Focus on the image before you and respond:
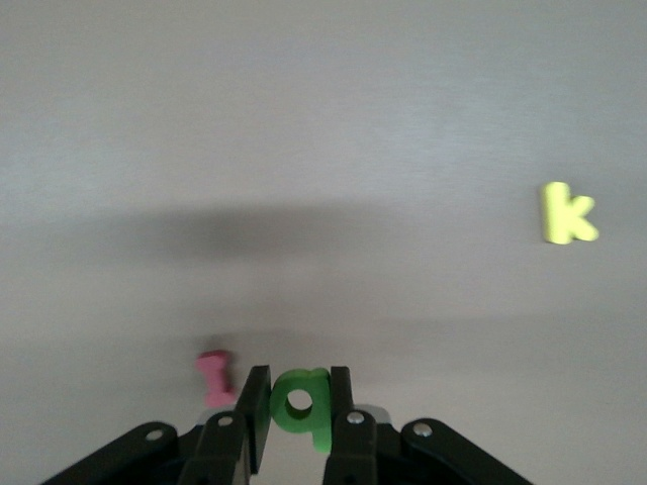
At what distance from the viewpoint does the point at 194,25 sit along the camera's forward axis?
0.21 m

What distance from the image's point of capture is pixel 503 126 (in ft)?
0.68

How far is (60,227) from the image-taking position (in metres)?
0.23

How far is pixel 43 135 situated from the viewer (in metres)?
0.22

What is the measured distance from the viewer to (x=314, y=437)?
15.0 centimetres

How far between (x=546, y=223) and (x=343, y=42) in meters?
0.15

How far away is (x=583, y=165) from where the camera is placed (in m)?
0.21

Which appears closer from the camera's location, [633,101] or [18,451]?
[633,101]

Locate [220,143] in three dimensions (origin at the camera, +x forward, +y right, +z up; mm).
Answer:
(215, -57, 55)

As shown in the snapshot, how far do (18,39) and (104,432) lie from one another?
0.769 ft

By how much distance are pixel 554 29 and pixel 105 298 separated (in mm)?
288

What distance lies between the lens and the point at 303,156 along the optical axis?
21.4cm

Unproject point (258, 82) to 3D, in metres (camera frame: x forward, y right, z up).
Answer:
(0.209, -0.036, 0.087)

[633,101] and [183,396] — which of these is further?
[183,396]

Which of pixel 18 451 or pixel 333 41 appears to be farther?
pixel 18 451

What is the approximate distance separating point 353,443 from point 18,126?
0.24 meters

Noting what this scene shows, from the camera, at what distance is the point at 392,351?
8.98 inches
